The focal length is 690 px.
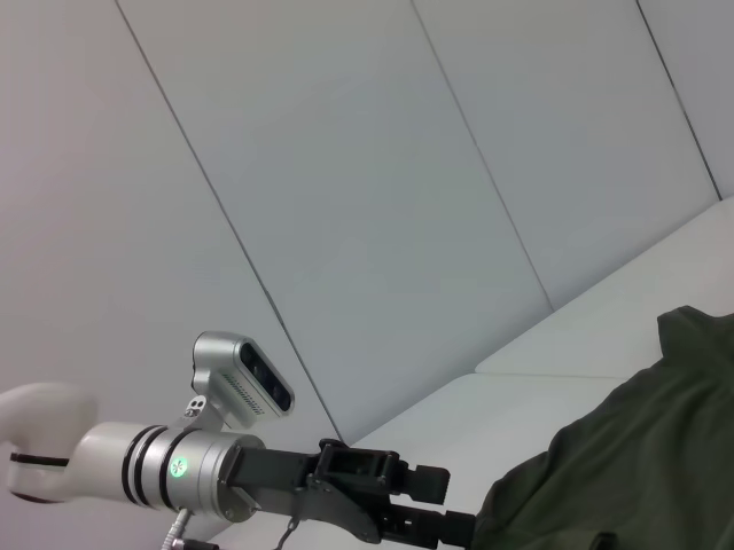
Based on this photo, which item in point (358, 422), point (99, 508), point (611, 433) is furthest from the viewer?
point (358, 422)

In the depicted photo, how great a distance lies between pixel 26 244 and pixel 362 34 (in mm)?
513

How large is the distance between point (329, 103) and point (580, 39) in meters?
0.44

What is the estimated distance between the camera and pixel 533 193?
1075mm

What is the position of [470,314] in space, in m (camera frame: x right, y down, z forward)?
(0.144, 0.054, 1.019)

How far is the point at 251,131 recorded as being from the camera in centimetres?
90.2

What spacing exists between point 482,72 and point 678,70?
13.80 inches

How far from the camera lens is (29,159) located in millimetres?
796

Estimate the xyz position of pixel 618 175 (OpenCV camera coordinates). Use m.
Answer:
(0.398, -0.165, 1.133)

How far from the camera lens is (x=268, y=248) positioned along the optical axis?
0.90 m

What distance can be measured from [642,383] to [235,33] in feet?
2.11

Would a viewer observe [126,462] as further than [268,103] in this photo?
No

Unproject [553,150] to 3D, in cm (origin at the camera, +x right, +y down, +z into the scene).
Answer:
(28.1, -19.9, 108.9)

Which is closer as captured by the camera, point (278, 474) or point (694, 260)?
point (278, 474)

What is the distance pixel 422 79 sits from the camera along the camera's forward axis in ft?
3.30

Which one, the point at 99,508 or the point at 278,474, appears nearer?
the point at 278,474

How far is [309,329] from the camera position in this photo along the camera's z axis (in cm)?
91.5

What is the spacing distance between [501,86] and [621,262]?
34.4 centimetres

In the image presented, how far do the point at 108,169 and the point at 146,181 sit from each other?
0.04m

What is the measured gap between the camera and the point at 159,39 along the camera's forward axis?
861mm

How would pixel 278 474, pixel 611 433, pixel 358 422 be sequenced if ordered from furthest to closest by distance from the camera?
pixel 358 422
pixel 611 433
pixel 278 474

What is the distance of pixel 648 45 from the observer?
1147mm

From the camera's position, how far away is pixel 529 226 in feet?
3.51
